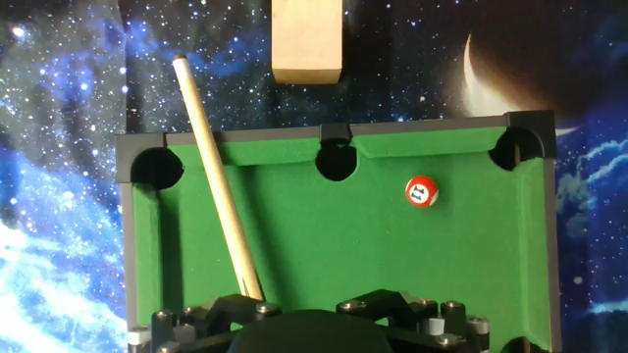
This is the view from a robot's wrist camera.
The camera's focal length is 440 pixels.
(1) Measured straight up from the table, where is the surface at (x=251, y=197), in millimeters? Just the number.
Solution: 52
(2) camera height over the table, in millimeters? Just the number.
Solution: 415
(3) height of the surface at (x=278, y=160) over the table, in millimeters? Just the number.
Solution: 67
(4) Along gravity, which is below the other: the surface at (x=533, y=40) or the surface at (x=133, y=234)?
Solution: surface at (x=533, y=40)
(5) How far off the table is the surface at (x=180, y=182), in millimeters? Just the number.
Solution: 51
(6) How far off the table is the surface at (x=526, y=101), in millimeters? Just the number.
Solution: 0
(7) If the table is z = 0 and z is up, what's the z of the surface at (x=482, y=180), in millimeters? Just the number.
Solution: 53
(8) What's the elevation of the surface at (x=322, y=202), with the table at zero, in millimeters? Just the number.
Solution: 52
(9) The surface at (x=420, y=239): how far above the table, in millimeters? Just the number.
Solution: 51
